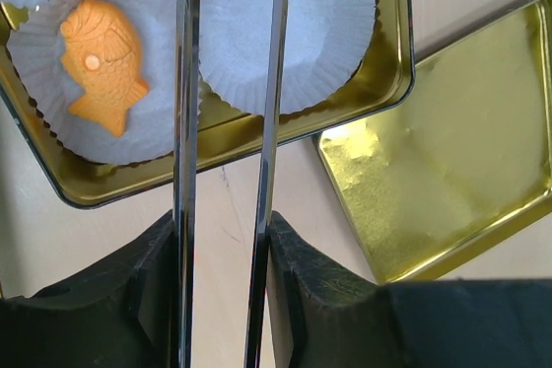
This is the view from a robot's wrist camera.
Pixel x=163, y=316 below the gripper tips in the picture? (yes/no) yes
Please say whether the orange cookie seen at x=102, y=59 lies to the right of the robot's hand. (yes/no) no
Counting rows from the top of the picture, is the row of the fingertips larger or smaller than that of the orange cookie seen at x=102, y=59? larger
